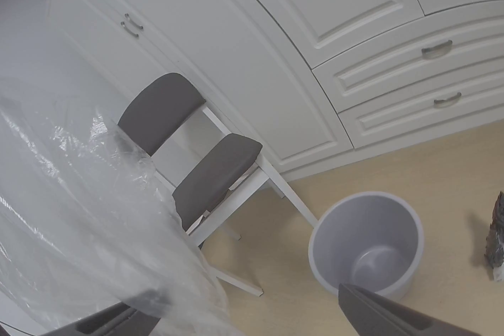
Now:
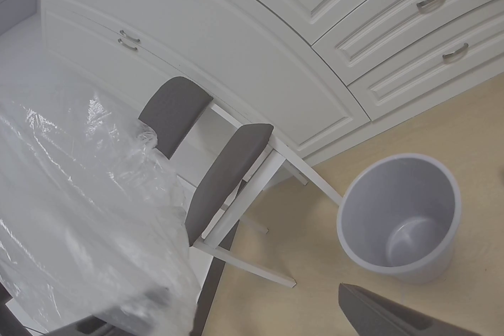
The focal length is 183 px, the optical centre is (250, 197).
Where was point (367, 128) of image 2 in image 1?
[348, 154]
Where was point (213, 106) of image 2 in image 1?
[204, 109]
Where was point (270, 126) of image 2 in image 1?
[260, 144]
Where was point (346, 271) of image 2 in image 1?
[311, 287]
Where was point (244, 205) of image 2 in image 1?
[224, 216]
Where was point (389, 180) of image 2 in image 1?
[362, 211]
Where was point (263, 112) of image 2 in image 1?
[253, 124]
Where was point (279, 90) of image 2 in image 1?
[272, 105]
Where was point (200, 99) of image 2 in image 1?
[193, 100]
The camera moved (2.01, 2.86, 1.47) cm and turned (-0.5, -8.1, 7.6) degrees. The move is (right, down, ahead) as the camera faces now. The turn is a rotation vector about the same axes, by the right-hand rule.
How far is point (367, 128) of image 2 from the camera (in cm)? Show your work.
In image 1: (348, 154)
Lens distortion: too large to triangulate
Estimated depth ≈ 64.7 cm
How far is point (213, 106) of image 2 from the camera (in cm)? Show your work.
In image 1: (204, 109)
Lens distortion: too large to triangulate
Estimated depth ≈ 68.0 cm
